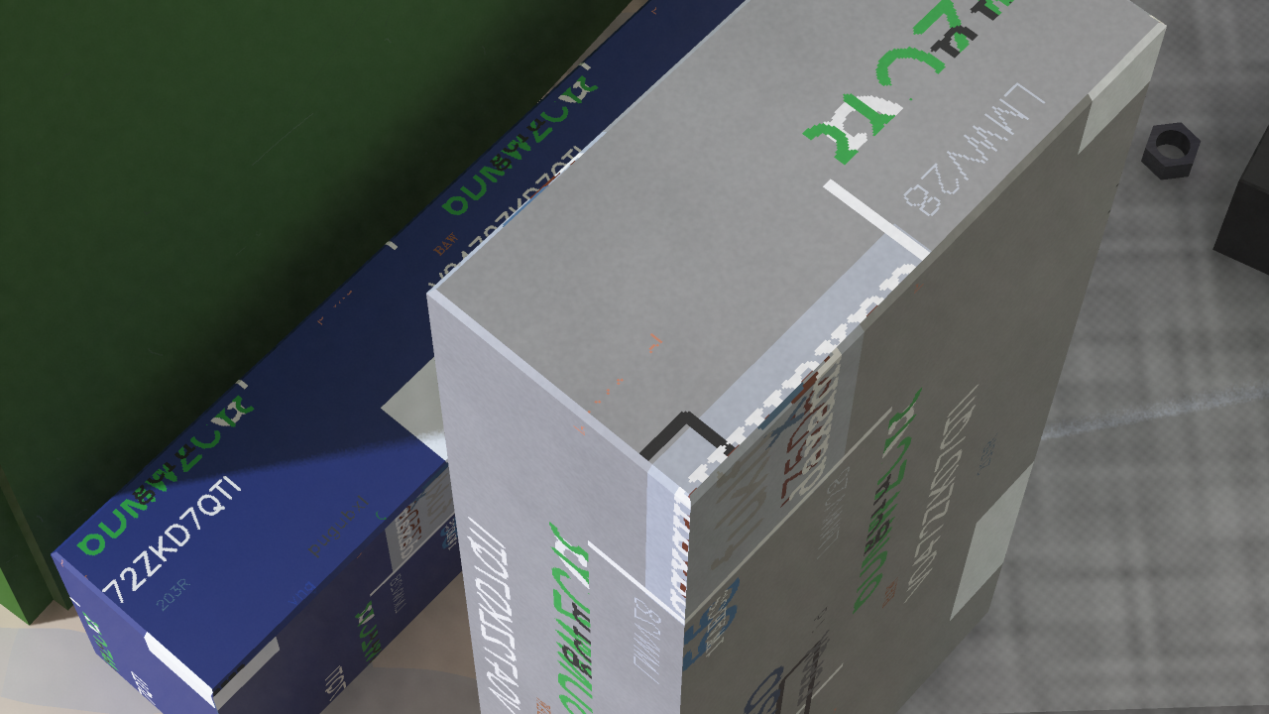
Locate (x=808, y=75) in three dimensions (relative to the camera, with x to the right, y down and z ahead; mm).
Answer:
(20, -33, 311)

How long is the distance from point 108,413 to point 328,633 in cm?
5.2

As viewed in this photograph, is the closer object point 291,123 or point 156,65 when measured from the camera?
point 156,65

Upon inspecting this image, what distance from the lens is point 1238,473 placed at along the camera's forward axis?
19.13 inches

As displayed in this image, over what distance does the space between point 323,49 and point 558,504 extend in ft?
0.468

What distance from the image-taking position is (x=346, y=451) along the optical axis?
0.437m

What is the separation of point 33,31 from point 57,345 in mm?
69

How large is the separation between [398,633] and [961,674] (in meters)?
0.100

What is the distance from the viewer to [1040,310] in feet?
1.168

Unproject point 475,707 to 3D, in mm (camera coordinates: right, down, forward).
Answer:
(-28, 61, 462)

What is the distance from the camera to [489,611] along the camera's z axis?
36.8cm

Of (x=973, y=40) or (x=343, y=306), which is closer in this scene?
(x=973, y=40)

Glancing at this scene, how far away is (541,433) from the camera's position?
302 mm

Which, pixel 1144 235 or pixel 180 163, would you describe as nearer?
pixel 180 163

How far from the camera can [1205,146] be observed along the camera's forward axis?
520mm

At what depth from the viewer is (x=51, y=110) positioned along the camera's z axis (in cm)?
37.4

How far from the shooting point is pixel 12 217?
1.250 ft

